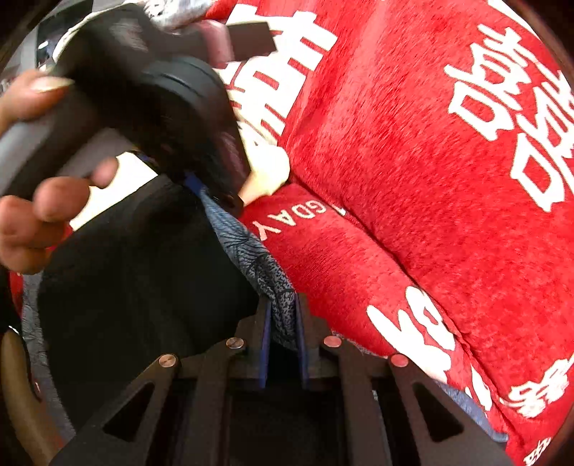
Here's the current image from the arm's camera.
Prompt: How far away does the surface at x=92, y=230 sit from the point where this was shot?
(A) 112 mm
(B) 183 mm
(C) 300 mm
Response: (B)

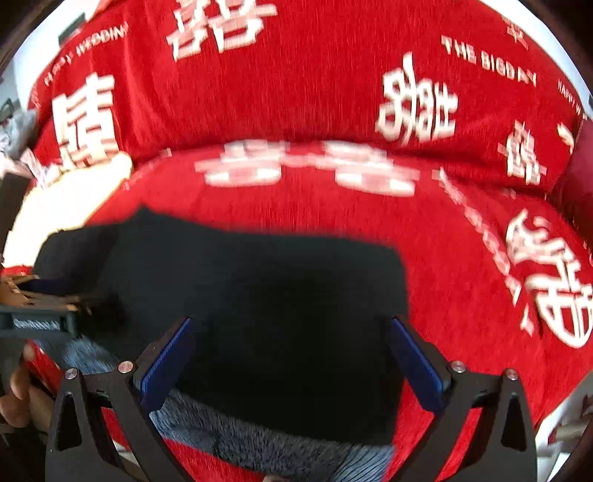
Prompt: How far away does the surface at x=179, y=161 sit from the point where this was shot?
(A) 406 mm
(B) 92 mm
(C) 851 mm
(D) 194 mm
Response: (A)

